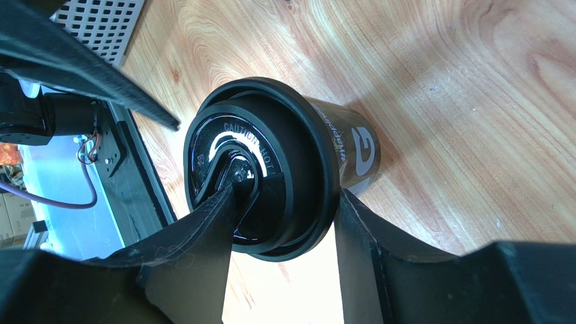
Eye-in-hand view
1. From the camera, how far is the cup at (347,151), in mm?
150 mm
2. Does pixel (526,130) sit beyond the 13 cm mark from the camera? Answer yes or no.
Yes
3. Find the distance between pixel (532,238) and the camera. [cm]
16.3 cm
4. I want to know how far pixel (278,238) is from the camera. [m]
0.130 m
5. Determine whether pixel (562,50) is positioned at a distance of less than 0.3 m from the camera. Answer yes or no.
Yes
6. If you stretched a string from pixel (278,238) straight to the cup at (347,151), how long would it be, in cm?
5.4 cm
